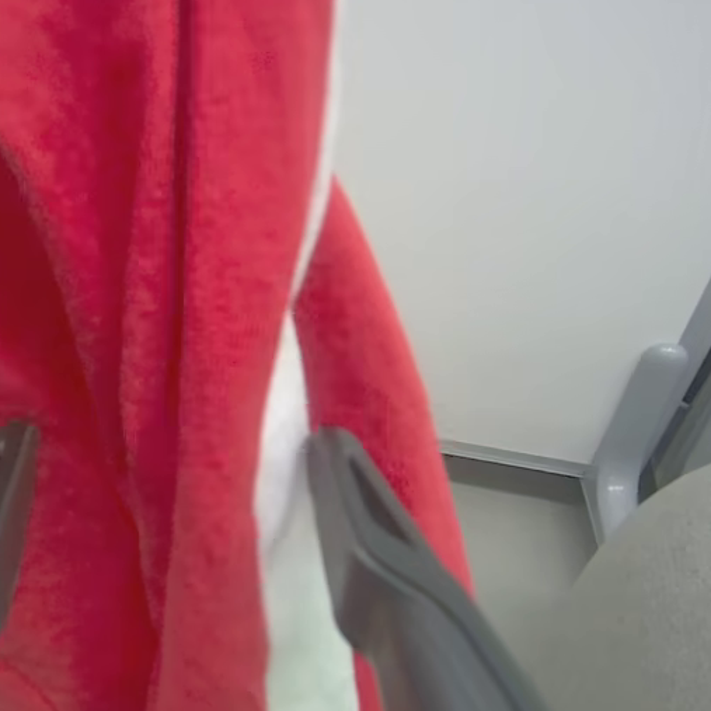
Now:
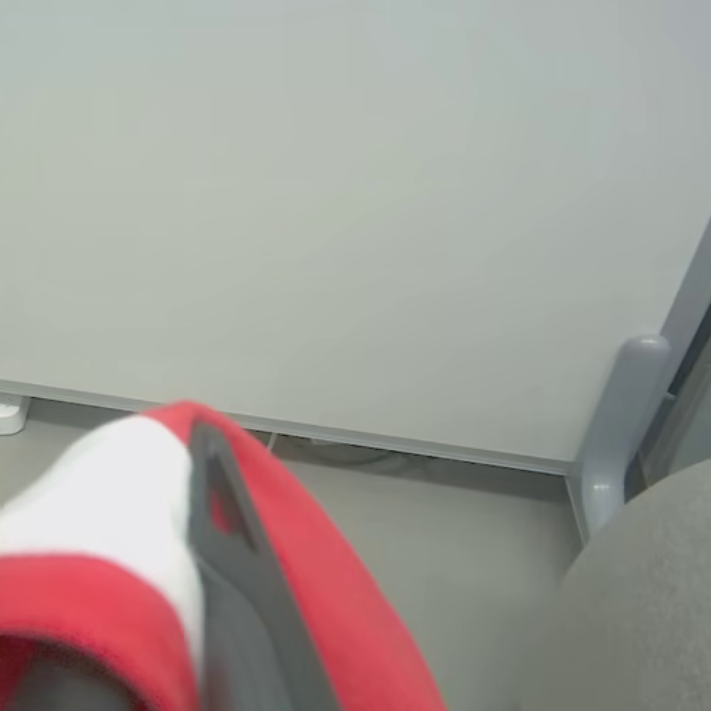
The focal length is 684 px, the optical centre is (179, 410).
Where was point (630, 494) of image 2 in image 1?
[643, 496]
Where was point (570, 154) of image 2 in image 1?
[601, 169]
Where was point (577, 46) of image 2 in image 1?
[613, 68]
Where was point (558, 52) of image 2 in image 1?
[595, 72]
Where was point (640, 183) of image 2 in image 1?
[666, 198]
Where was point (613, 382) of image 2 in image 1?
[632, 388]
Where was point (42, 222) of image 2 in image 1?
hidden
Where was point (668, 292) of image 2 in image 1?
[688, 303]
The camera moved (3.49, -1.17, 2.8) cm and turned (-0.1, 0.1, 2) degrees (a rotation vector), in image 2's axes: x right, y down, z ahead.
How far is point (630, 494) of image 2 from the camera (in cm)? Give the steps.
In image 1: (643, 496)
Lens distortion: too large to triangulate
Estimated depth ≈ 70.4 cm
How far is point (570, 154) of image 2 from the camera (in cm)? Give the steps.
In image 1: (601, 169)
Lens distortion: too large to triangulate
Estimated depth ≈ 52.9 cm
